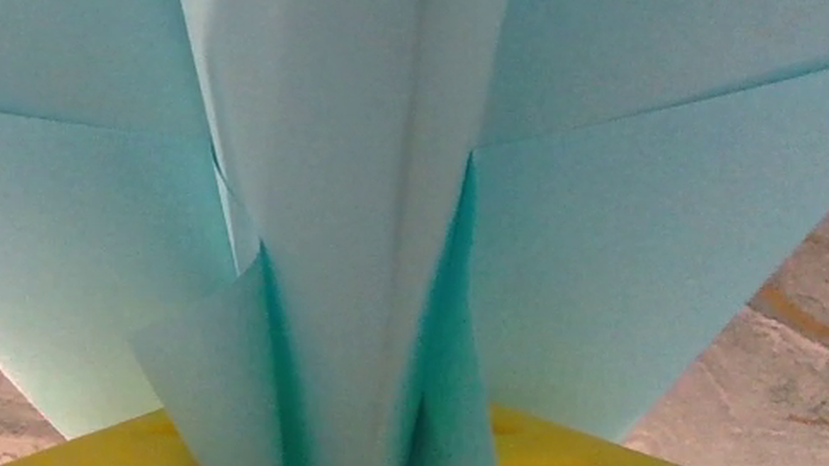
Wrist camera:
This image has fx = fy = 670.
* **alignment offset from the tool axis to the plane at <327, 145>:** 0.0 cm left; 4.2 cm up
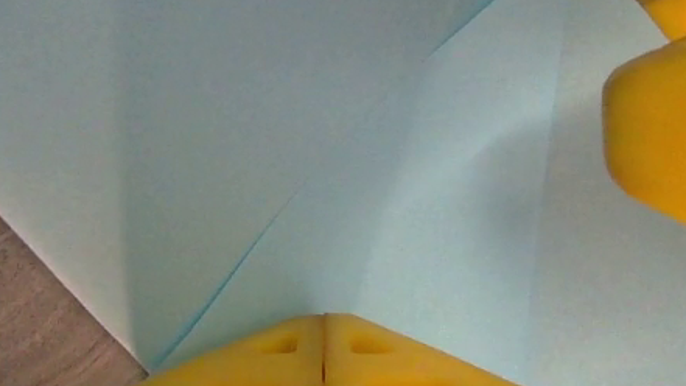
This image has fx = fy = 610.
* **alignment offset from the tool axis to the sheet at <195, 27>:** 1.7 cm left; 4.8 cm up
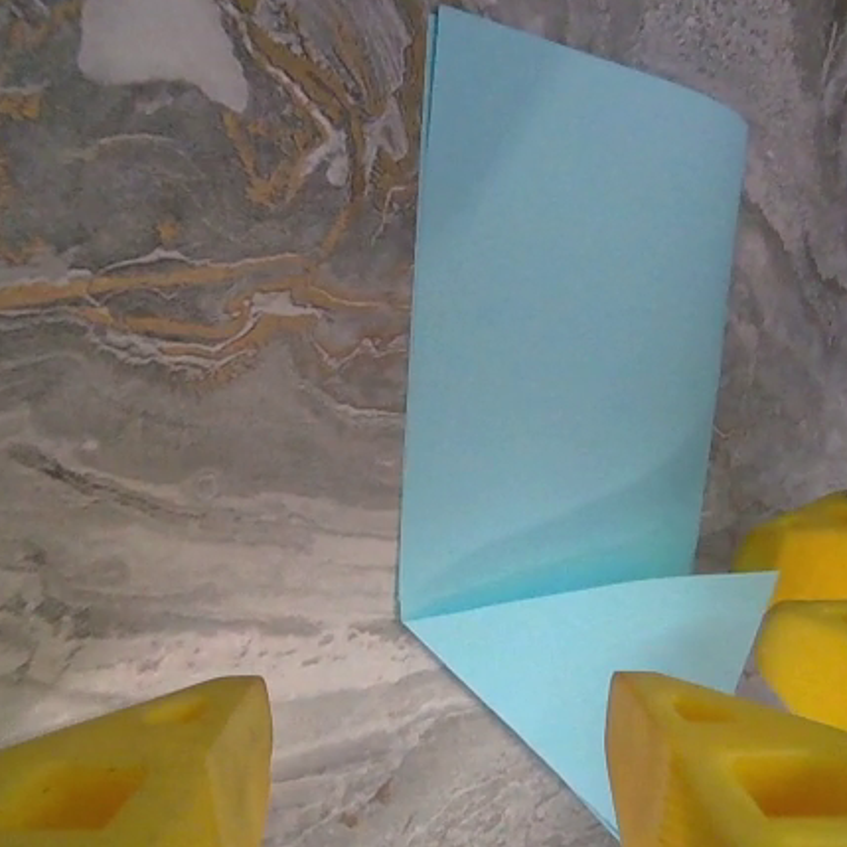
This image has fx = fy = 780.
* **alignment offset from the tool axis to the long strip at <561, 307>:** 2.5 cm right; 2.7 cm up
